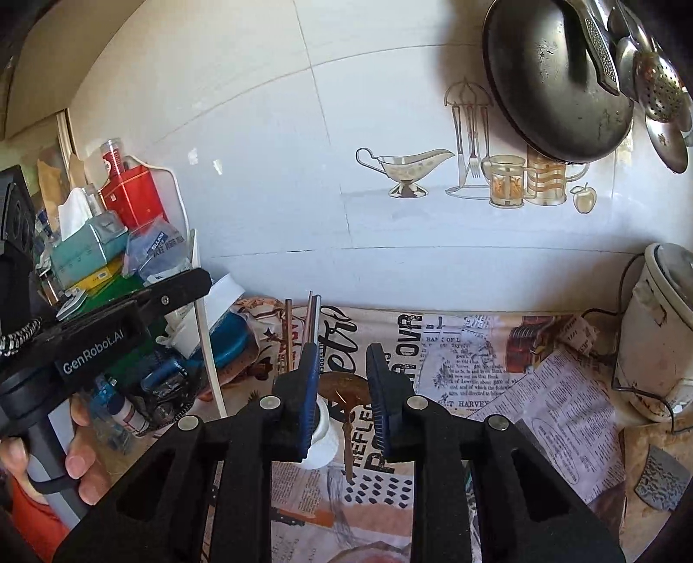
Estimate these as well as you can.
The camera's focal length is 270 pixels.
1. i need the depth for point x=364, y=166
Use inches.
Along the camera's viewing axis, point x=364, y=166 is 13.7 in out.
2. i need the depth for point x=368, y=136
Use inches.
Along the camera's viewing axis, point x=368, y=136 is 12.6 in out.
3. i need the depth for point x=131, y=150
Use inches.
Along the camera's viewing axis, point x=131, y=150 is 16.8 in out.
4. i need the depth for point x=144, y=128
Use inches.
Along the camera's viewing axis, point x=144, y=128 is 15.3 in out.
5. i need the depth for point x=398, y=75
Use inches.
Along the camera's viewing axis, point x=398, y=75 is 10.0 in out.
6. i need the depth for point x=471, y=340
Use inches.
Along the camera's viewing axis, point x=471, y=340 is 17.0 in out.
